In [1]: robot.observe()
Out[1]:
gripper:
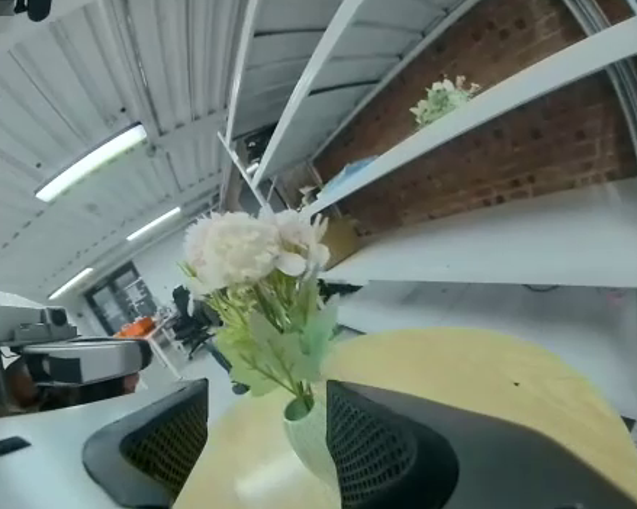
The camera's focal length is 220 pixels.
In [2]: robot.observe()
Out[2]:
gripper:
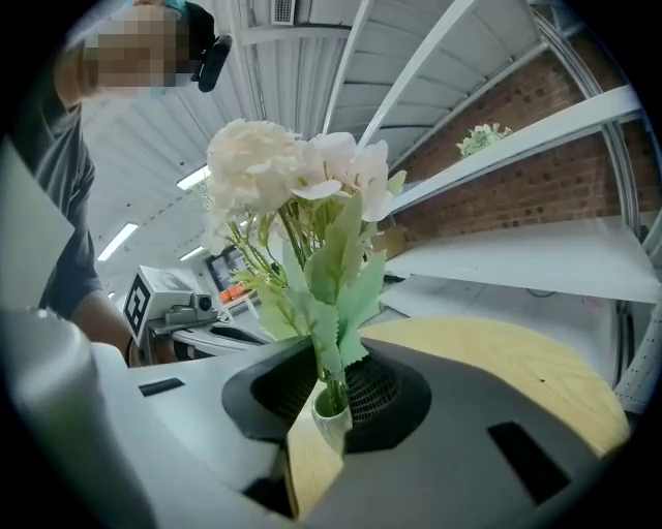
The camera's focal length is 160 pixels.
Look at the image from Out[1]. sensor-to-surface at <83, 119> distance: 114 cm.
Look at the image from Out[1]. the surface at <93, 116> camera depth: 121 cm.
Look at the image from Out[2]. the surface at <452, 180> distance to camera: 46 cm.
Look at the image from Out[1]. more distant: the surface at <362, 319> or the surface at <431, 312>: The surface at <362, 319>.
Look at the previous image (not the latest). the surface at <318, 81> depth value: 82 cm.
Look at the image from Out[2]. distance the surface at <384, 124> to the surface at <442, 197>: 82 cm.
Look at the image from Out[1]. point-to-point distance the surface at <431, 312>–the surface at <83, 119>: 315 cm.
